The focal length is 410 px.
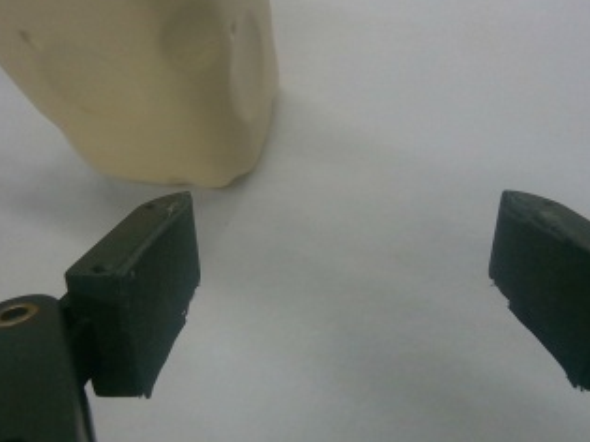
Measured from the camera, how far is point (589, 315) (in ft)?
0.23

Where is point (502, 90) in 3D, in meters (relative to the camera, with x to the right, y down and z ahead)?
(0.107, -0.067, 0.202)

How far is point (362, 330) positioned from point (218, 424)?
5.8 centimetres

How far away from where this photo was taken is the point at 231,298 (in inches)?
6.24

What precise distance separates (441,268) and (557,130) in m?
0.10

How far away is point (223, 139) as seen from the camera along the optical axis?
6.04 inches

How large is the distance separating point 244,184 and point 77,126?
6.8 centimetres

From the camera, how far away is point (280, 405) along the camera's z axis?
0.14m

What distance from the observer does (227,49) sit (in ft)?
0.42

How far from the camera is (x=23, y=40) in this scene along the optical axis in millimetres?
120

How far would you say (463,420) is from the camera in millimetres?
129

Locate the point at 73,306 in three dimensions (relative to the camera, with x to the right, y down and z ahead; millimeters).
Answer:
(-37, 14, 71)

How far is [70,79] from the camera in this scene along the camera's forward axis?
0.13m

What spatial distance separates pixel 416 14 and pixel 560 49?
83 mm

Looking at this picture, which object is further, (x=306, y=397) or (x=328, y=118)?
(x=328, y=118)

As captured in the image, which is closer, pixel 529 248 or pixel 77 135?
pixel 529 248

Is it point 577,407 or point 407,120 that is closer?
point 577,407

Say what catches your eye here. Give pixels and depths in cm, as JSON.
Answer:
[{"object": "cup", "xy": [126, 79], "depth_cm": 12.7}]
